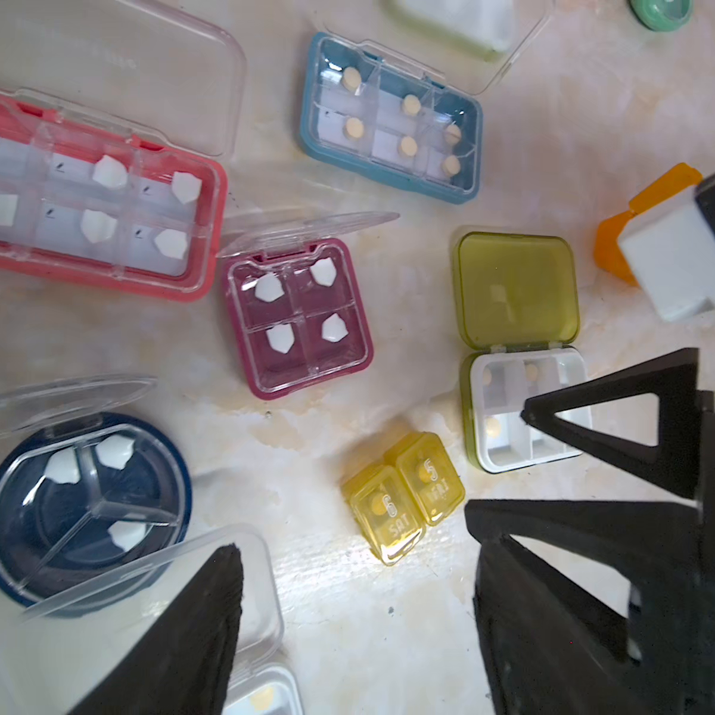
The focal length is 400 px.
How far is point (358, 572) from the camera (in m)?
0.22
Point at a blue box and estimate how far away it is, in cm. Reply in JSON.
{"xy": [391, 118], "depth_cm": 24.0}
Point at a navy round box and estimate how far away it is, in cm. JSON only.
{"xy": [84, 508], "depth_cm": 16.2}
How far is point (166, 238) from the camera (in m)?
0.18
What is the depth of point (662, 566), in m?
0.10
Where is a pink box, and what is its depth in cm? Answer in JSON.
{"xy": [52, 189], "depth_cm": 17.1}
